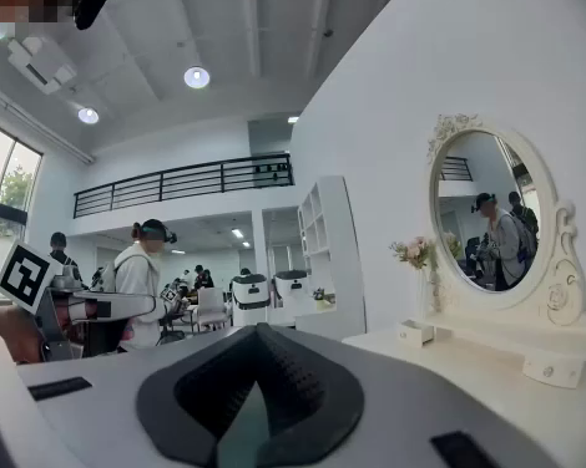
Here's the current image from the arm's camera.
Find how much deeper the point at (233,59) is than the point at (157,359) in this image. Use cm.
316
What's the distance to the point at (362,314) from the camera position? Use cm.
147
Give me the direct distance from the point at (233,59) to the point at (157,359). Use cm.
527
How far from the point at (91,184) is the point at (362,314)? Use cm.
610
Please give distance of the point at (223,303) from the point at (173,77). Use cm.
503
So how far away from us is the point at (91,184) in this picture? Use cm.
305
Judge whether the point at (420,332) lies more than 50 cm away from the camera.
Yes
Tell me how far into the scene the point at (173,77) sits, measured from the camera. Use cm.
301
